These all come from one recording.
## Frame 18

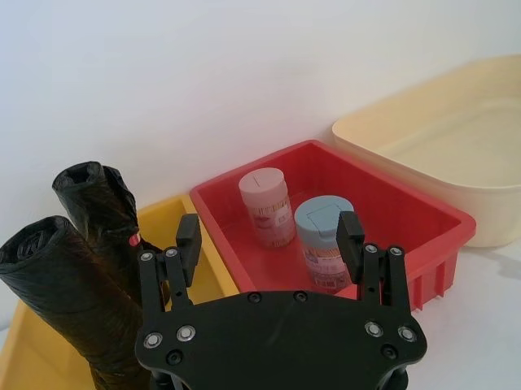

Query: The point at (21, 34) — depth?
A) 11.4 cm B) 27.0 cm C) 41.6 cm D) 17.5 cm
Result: B) 27.0 cm
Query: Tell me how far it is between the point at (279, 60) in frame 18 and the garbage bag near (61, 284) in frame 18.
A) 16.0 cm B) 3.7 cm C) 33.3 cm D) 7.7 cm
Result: C) 33.3 cm
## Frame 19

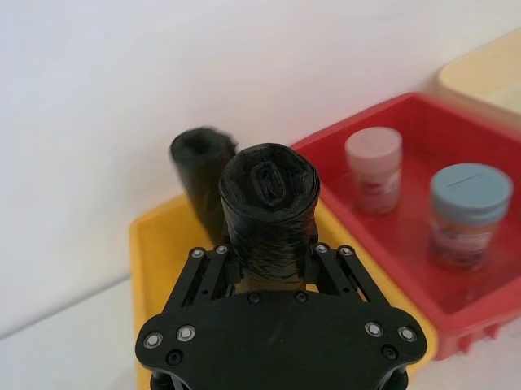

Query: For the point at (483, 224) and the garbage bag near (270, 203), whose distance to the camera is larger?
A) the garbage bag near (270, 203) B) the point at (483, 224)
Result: B) the point at (483, 224)
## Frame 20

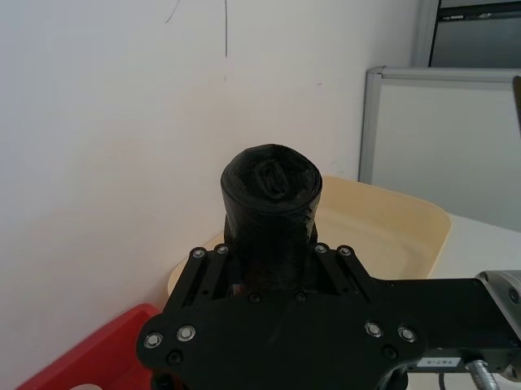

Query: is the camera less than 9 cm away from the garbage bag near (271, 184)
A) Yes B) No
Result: B) No
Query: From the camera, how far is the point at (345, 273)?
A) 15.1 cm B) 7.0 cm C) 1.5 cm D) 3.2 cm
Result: A) 15.1 cm
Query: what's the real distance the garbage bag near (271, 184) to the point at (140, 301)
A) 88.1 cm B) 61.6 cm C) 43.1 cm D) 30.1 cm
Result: D) 30.1 cm
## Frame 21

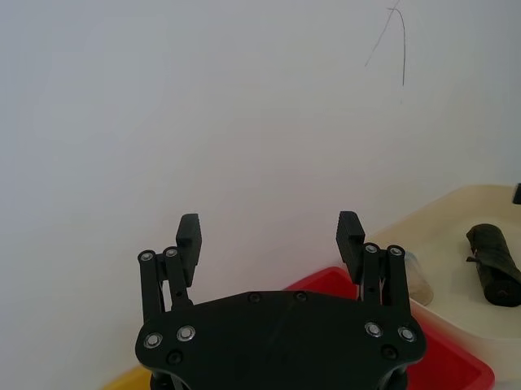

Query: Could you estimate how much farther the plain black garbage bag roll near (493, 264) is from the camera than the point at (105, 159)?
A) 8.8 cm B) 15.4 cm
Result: B) 15.4 cm
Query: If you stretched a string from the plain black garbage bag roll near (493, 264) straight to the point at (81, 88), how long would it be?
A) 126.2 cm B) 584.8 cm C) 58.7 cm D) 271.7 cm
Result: C) 58.7 cm
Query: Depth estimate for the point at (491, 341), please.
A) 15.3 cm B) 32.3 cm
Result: B) 32.3 cm
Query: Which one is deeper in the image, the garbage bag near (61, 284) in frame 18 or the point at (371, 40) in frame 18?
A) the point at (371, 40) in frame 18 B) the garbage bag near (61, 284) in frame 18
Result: A) the point at (371, 40) in frame 18
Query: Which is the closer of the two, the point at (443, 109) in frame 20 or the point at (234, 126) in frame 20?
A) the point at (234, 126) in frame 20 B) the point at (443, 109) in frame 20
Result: A) the point at (234, 126) in frame 20
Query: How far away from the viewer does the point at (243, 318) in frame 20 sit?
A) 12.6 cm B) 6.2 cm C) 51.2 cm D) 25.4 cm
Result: A) 12.6 cm
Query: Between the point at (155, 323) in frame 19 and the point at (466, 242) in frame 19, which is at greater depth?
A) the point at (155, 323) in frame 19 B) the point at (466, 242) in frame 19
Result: B) the point at (466, 242) in frame 19
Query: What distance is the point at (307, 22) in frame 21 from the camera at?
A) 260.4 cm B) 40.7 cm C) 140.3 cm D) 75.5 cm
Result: B) 40.7 cm
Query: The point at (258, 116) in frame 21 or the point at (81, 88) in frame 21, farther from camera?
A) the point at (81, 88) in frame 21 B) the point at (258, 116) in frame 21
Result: B) the point at (258, 116) in frame 21
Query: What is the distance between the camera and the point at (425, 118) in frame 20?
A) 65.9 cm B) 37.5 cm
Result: A) 65.9 cm
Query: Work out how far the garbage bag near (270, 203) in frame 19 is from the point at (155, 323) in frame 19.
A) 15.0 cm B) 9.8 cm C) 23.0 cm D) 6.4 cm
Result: D) 6.4 cm
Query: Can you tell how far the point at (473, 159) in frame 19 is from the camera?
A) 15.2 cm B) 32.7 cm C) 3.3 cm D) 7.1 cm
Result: B) 32.7 cm
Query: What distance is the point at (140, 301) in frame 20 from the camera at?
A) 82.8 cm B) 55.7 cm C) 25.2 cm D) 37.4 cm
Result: D) 37.4 cm
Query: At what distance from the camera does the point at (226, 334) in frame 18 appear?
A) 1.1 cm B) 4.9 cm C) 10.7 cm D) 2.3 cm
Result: C) 10.7 cm
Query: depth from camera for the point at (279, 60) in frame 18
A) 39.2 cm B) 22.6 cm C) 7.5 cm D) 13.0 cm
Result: A) 39.2 cm
